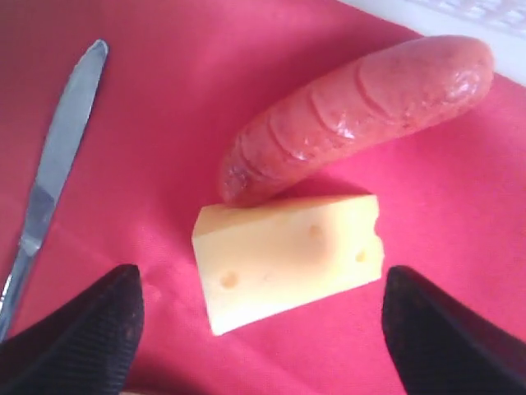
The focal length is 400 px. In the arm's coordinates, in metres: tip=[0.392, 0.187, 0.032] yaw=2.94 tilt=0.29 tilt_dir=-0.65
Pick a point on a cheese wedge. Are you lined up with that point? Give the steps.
Cheese wedge: at (288, 259)
Where the gripper would land: (275, 276)
Error right in the picture ≈ 0.003 m
Error up in the picture ≈ 0.005 m
Picture right, in the arm's axes = (cos(yaw), sin(yaw)) = (cos(2.94), sin(2.94)) = (-0.980, 0.200)
Picture up, in the arm's axes = (-sin(yaw), cos(yaw)) = (-0.200, -0.980)
Move = error right * picture right + error up * picture up = 0.003 * (-0.980, 0.200) + 0.005 * (-0.200, -0.980) = (-0.004, -0.004) m
New position = tip + move = (0.392, 0.187) + (-0.004, -0.004) = (0.388, 0.183) m
Length of the move = sqrt((-0.004)^2 + (-0.004)^2) = 0.006 m
Lined up (within 0.02 m)? 0.006 < 0.02, so yes
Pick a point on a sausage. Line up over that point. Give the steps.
Sausage: at (361, 111)
Where the gripper would land: (275, 276)
Error right in the picture ≈ 0.023 m
Error up in the picture ≈ 0.054 m
Picture right, in the arm's axes = (cos(yaw), sin(yaw)) = (cos(2.94), sin(2.94)) = (-0.980, 0.200)
Picture up, in the arm's axes = (-sin(yaw), cos(yaw)) = (-0.200, -0.980)
Move = error right * picture right + error up * picture up = 0.023 * (-0.980, 0.200) + 0.054 * (-0.200, -0.980) = (-0.033, -0.048) m
New position = tip + move = (0.392, 0.187) + (-0.033, -0.048) = (0.359, 0.139) m
Length of the move = sqrt((-0.033)^2 + (-0.048)^2) = 0.058 m
Lined up to begin with (within 0.02 m)? 0.058 >= 0.02, so no
